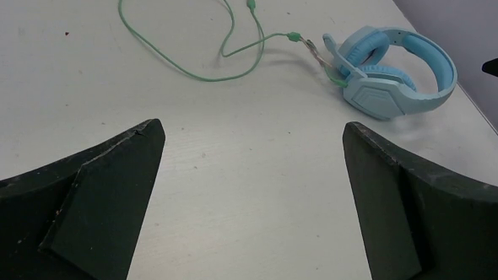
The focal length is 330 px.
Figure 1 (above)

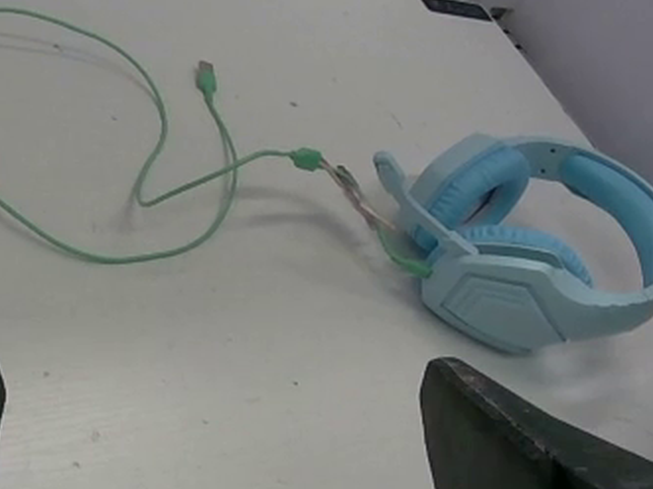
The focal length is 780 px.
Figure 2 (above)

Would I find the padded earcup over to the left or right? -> right
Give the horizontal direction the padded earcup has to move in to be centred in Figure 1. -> left
